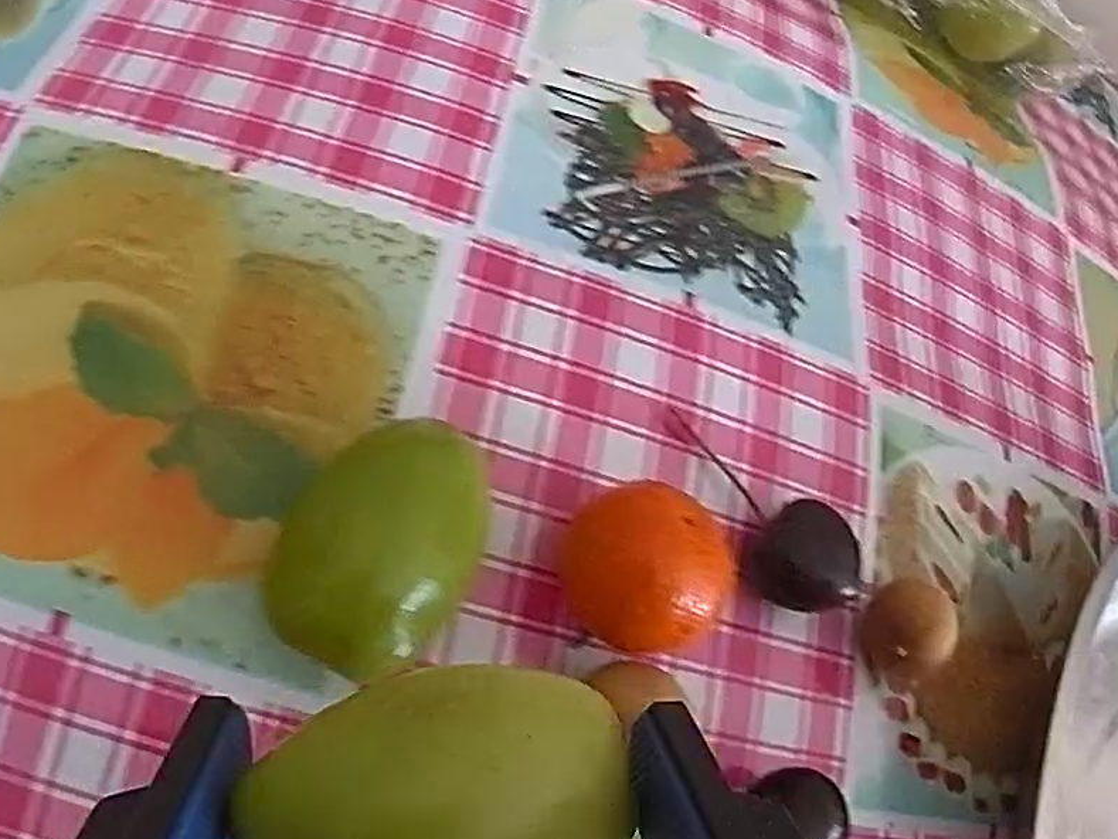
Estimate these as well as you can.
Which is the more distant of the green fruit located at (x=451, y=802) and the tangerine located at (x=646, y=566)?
the tangerine
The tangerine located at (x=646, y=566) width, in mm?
36mm
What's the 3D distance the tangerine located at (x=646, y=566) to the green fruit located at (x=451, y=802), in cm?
8.1cm
